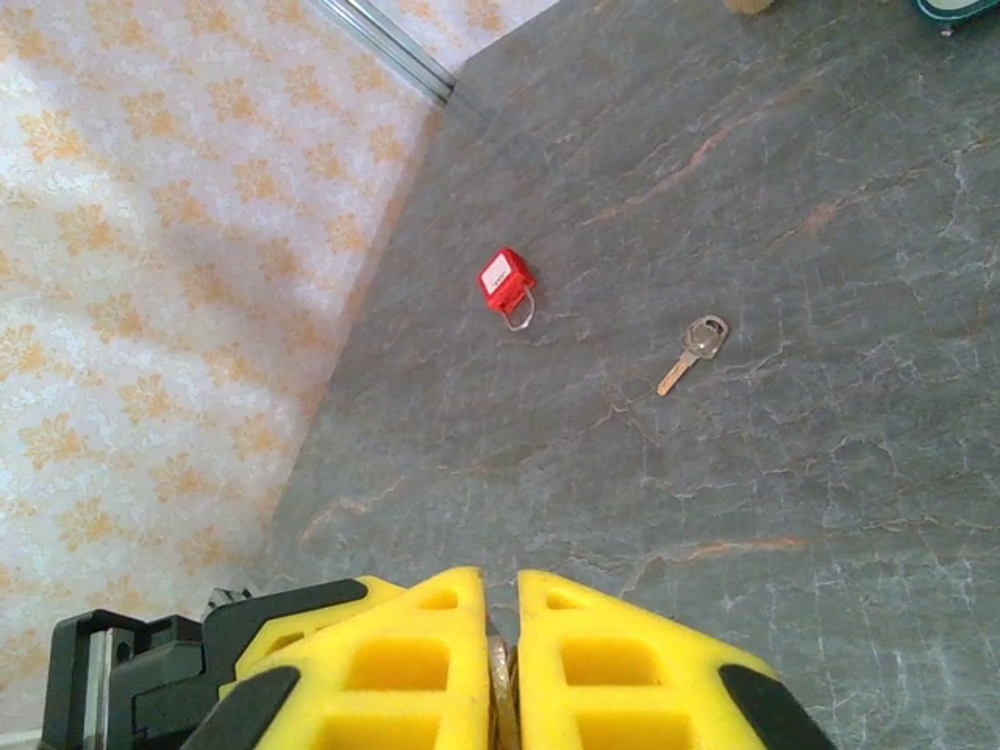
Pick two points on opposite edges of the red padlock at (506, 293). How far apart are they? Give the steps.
True span ≈ 4.2 cm
Edge pixels: (491, 308), (530, 272)
Span in pixels = √((530 − 491)² + (308 − 272)²) = 53 px
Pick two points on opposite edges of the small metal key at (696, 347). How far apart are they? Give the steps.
True span ≈ 5.2 cm
Edge pixels: (665, 395), (717, 317)
Span in pixels = √((717 − 665)² + (395 − 317)²) = 94 px
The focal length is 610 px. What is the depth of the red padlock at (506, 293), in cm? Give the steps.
Depth = focal length × true span ÷ span in pixels = 610 × 4.2 ÷ 53 = 48.3 cm
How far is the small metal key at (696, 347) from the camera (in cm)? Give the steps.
Depth = focal length × true span ÷ span in pixels = 610 × 5.2 ÷ 94 = 33.7 cm
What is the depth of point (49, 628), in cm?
62.1
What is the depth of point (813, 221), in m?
0.318
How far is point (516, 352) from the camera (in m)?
0.465
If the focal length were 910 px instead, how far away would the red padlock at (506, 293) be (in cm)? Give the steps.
Depth = focal length × true span ÷ span in pixels = 910 × 4.2 ÷ 53 = 72.1 cm
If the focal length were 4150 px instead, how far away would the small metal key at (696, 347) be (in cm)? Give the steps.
Depth = focal length × true span ÷ span in pixels = 4150 × 5.2 ÷ 94 = 229.6 cm
